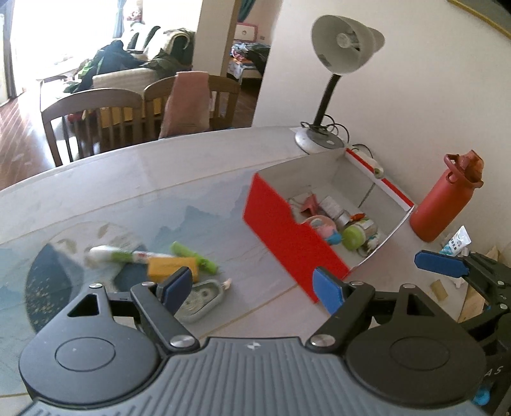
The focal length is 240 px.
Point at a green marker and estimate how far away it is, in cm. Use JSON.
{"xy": [201, 260], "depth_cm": 35.0}
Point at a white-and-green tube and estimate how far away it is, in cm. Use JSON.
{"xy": [112, 254], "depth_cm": 31.8}
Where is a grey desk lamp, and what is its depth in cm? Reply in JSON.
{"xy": [345, 45], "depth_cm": 39.0}
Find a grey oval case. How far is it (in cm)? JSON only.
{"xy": [201, 299], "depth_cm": 31.1}
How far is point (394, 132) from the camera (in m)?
0.674
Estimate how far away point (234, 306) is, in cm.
32.7
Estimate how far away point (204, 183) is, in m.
0.490
